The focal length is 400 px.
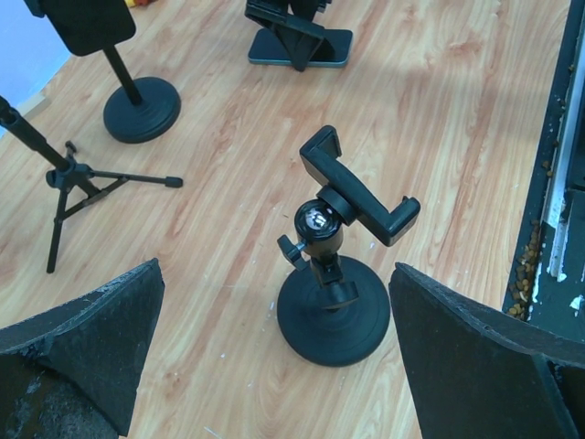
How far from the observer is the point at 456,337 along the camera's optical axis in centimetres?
9.7

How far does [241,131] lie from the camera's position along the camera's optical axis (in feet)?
1.723

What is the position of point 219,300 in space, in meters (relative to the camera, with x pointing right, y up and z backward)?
(-0.079, -0.087, -0.423)

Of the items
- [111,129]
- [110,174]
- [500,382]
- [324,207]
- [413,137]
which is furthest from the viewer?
[111,129]

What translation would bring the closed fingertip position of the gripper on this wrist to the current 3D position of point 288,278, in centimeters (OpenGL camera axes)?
(0.2, -4.3, -26.8)

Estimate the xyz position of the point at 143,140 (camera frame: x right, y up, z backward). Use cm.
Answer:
(-20.4, 10.8, -53.3)

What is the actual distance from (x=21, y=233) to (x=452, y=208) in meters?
0.528

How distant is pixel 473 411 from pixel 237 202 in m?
0.407

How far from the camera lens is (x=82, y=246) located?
0.473 metres

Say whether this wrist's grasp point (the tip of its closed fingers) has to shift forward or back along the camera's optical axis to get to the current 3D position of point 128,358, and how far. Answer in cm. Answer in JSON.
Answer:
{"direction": "back", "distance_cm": 3.6}

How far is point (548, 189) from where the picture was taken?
0.440 metres

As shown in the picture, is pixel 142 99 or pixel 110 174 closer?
pixel 110 174

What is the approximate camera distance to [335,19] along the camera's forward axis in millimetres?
602

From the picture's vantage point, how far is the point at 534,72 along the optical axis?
51.3 cm

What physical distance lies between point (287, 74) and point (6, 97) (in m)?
0.426

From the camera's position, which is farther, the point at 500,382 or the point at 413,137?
the point at 413,137

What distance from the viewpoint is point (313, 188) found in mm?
473

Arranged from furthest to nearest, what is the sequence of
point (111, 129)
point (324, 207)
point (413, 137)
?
point (111, 129)
point (413, 137)
point (324, 207)

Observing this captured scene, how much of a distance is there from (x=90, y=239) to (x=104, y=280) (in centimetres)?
6.2

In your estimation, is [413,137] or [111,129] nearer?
[413,137]

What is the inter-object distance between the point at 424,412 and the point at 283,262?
12.70 inches

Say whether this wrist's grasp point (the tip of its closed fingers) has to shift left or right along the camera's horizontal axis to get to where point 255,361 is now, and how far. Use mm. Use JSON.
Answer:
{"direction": "left", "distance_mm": 31}

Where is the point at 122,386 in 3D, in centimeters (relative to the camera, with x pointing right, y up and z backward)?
(-4.8, -4.7, -11.0)

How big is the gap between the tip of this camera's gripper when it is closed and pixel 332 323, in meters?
0.251

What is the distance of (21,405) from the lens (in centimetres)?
6.5

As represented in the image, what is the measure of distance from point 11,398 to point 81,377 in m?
0.024

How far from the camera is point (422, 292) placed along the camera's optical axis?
0.388 feet
